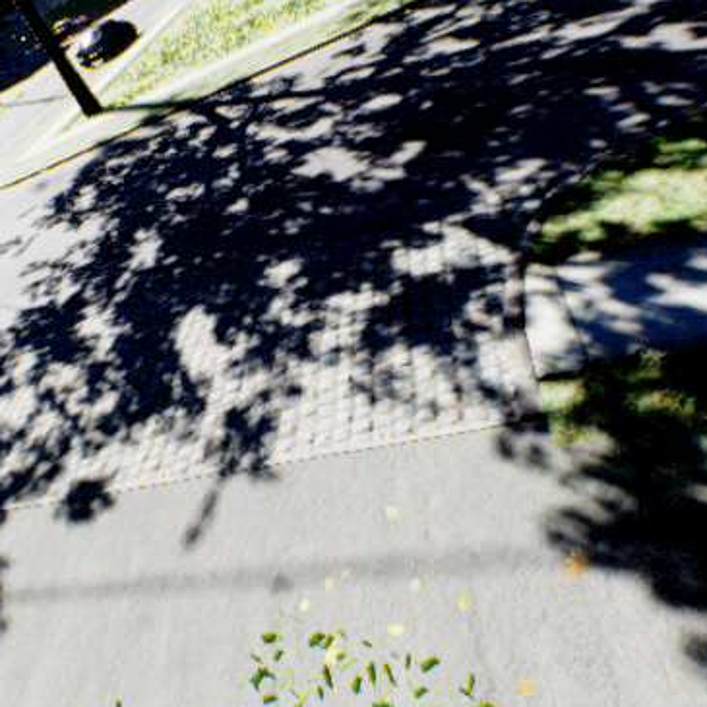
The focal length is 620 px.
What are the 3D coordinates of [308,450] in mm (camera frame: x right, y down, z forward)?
(-404, 789, 5289)

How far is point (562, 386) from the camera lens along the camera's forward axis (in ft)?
15.6

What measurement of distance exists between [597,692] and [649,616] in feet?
1.58

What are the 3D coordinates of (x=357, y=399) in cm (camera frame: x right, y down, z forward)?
(0, 38, 548)

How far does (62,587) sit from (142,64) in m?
24.6

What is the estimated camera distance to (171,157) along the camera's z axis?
504 inches

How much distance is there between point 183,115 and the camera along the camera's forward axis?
15191 mm

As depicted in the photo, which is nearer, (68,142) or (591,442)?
(591,442)

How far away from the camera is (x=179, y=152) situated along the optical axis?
1290 centimetres

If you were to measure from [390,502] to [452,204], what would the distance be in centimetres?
381

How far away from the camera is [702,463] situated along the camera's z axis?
4.12 meters

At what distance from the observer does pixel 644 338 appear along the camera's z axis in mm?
4795

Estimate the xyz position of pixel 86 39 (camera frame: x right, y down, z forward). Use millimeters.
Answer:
(-13746, -16180, 28892)

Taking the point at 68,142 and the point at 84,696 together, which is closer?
the point at 84,696

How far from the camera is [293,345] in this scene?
6.27 m

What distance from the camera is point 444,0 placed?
1318 cm

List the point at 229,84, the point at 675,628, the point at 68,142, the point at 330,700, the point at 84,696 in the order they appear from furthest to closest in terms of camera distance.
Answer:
1. the point at 68,142
2. the point at 229,84
3. the point at 84,696
4. the point at 330,700
5. the point at 675,628

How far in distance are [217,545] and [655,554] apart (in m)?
2.95

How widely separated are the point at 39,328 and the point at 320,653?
7141 mm

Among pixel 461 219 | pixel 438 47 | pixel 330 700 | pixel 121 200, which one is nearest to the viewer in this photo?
pixel 330 700

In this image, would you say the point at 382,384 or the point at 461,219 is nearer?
the point at 382,384

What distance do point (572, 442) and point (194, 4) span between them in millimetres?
35731

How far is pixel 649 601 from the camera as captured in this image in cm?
369
